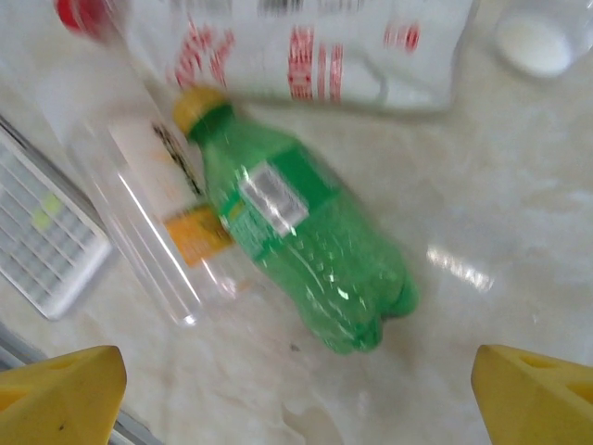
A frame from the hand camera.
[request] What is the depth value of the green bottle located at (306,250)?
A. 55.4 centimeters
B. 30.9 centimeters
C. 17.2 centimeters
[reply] C. 17.2 centimeters
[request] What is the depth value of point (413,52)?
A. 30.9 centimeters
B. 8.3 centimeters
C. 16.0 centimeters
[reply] C. 16.0 centimeters
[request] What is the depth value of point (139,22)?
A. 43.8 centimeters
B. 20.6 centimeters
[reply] B. 20.6 centimeters
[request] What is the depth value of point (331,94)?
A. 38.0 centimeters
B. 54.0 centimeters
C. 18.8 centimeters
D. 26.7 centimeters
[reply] C. 18.8 centimeters
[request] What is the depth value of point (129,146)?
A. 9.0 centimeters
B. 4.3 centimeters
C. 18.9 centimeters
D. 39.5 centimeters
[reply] C. 18.9 centimeters
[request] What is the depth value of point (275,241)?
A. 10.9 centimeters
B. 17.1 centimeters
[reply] B. 17.1 centimeters
